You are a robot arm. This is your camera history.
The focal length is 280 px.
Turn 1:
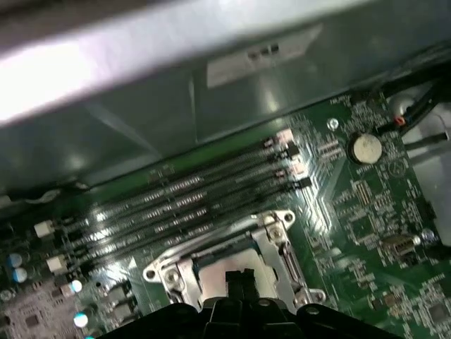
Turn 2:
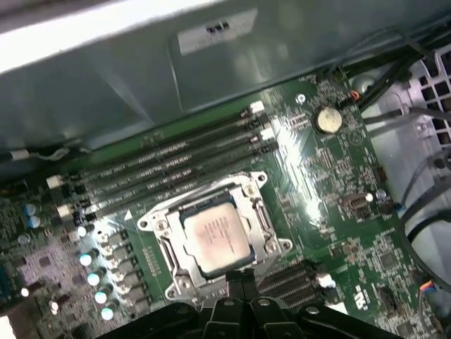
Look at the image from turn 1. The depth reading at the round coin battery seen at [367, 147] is 184 mm.
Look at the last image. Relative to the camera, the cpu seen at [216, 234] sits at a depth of 203 mm.
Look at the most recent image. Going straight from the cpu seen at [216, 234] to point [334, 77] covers 154 mm.
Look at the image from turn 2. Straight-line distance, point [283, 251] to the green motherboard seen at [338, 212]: 53 mm.
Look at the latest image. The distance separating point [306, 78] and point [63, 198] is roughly 198 mm.
